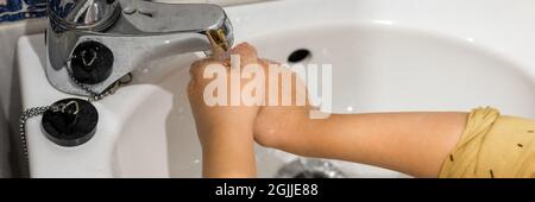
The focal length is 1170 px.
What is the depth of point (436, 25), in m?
1.01
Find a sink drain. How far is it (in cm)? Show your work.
Location: (309, 169)
Endpoints: (278, 170), (342, 172)
Size in pixels = √((342 - 278)² + (172 - 170)²) = 64 px
Physical size ≈ 6.1 cm
Depth = focal length × physical size / size in pixels = 1170 × 6.1 / 64 = 111.5 cm
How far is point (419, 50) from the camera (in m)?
1.03
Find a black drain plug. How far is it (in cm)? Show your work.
Location: (70, 121)
Endpoints: (43, 127), (98, 117)
Size in pixels = √((98 - 43)² + (127 - 117)²) = 56 px
Physical size ≈ 4.3 cm
Depth = focal length × physical size / size in pixels = 1170 × 4.3 / 56 = 89.8 cm
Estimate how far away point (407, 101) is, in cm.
106.2
